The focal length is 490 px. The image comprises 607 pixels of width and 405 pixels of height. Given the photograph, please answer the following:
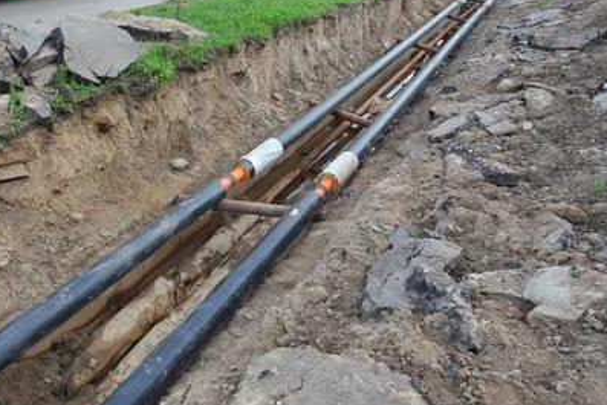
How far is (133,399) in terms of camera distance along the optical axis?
2.68 meters

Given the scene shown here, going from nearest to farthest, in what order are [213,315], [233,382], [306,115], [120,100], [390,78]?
[233,382] < [213,315] < [120,100] < [306,115] < [390,78]

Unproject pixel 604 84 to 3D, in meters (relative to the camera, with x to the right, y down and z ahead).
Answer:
(3.72, -1.49, 6.53)

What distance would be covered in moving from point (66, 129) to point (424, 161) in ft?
11.2

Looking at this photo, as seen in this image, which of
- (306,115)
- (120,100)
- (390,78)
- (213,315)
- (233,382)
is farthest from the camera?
(390,78)

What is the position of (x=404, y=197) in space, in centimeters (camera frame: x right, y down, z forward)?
(86, -5, 440)

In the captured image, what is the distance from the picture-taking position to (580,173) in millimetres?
4595

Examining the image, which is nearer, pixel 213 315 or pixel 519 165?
pixel 213 315

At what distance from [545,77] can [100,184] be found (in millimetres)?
6064

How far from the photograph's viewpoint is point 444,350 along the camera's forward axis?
2.83 metres

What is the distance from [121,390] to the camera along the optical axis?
2.73 m

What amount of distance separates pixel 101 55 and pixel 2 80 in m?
0.96

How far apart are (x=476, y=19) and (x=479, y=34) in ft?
3.15

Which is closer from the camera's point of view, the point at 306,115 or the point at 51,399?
the point at 51,399

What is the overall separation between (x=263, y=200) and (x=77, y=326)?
2.44 metres

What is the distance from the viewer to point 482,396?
2.61 meters

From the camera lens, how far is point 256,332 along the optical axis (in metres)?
3.13

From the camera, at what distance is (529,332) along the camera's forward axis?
9.72ft

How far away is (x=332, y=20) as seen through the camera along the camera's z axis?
824 cm

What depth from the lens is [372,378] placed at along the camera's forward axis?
260 cm

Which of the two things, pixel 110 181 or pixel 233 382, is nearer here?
pixel 233 382

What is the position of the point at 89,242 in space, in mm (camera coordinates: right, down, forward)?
(-1885, 351, 4191)

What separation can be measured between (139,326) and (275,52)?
173 inches
